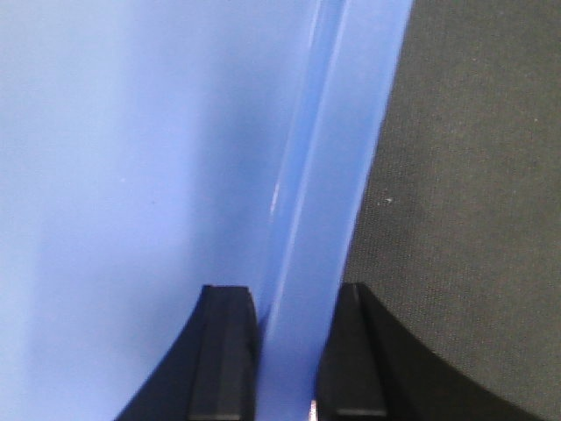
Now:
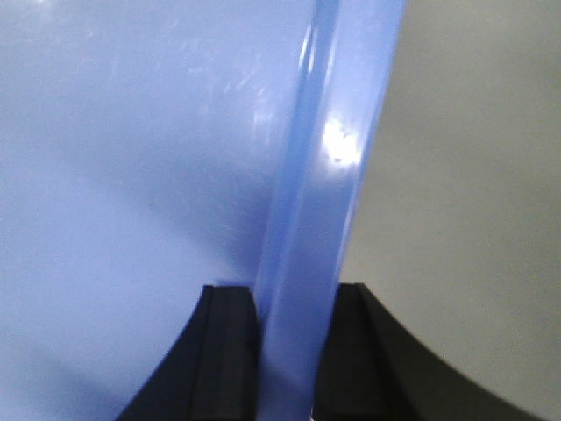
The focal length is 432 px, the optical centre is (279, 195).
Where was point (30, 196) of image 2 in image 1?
[37, 192]
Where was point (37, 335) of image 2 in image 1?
[41, 329]
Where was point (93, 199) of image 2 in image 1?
[99, 197]
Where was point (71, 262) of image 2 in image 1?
[76, 258]
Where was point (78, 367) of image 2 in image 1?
[81, 361]
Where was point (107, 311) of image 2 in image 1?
[111, 307]
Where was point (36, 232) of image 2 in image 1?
[42, 229]
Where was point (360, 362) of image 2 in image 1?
on the gripper
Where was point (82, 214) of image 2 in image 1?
[88, 211]
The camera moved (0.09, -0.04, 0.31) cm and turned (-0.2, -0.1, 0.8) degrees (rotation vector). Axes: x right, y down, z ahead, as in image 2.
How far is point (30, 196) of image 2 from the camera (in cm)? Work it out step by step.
Match in image 1: (37, 192)
Lens distortion: small
Without the rotation = (37, 192) rotated by (0.2, 0.1, -0.8) degrees = (38, 194)
Parallax in x = 38 - 30 = 8 px, too small to triangulate
Estimated depth ≈ 14.5 cm
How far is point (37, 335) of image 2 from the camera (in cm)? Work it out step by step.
Match in image 1: (41, 329)
Lens distortion: small
Without the rotation = (41, 329) rotated by (0.2, 0.1, -0.8) degrees = (44, 331)
Parallax in x = 44 - 37 = 7 px, too small to triangulate
Estimated depth ≈ 15.2 cm
